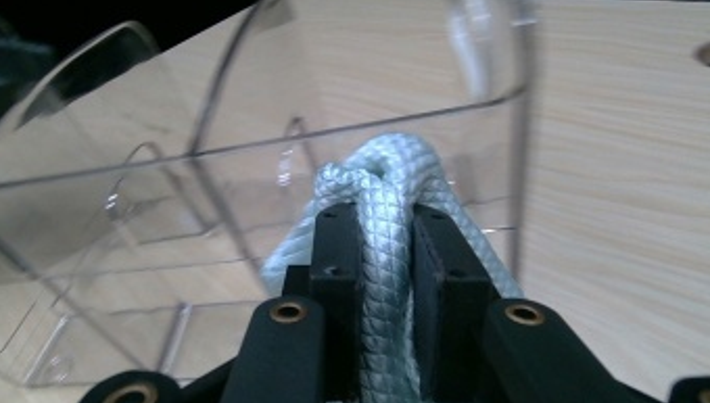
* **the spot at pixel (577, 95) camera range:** 316 millimeters
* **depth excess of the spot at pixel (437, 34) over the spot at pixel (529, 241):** 208 millimeters
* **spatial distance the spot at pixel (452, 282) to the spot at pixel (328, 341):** 23 millimeters
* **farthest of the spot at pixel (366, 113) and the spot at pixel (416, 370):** the spot at pixel (366, 113)
